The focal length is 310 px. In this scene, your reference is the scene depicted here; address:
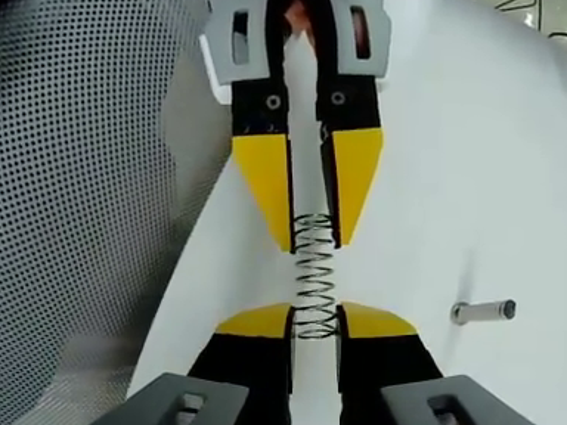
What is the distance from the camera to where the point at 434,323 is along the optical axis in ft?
0.615

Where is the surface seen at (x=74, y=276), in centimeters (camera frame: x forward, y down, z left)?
(16.1, 4.4, 13.0)

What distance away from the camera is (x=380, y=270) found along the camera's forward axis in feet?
0.659

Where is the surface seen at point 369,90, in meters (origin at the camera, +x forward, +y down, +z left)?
(0.114, -0.048, -0.034)

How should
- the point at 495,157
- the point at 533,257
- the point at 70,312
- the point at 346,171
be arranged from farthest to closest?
1. the point at 495,157
2. the point at 533,257
3. the point at 70,312
4. the point at 346,171

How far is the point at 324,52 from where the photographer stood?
11.8 centimetres

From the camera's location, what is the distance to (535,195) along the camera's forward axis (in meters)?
0.214

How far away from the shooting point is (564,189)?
214mm

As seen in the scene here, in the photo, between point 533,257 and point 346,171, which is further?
point 533,257

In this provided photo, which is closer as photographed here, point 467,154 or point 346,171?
point 346,171

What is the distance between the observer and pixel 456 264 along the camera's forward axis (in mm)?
200

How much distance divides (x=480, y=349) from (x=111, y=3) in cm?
32.7

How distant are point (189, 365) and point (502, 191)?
272 millimetres

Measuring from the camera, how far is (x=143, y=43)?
0.519ft

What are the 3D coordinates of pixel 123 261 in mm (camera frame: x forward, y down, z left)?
(194, 37, 110)

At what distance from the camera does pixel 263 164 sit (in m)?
0.120

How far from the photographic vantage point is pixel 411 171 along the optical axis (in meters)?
0.223

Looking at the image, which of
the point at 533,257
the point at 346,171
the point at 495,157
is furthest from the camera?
the point at 495,157

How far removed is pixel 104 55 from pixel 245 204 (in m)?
0.135

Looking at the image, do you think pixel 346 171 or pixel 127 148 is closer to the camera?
pixel 346 171

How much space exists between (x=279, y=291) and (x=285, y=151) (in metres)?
0.110

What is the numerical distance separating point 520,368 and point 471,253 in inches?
4.30

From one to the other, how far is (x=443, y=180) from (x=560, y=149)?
16.7 cm
